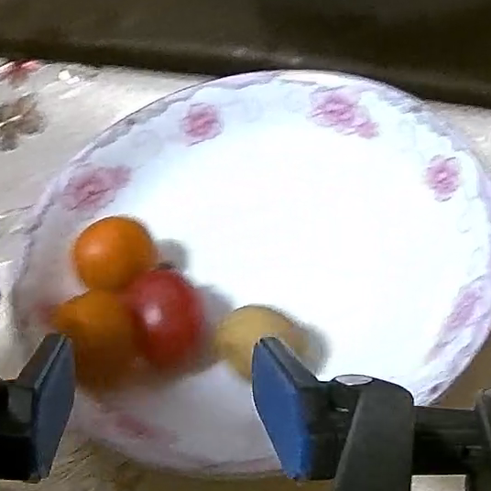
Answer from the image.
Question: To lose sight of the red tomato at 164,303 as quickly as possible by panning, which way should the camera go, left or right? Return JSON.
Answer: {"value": "right"}

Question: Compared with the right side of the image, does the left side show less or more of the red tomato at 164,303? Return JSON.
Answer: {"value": "more"}

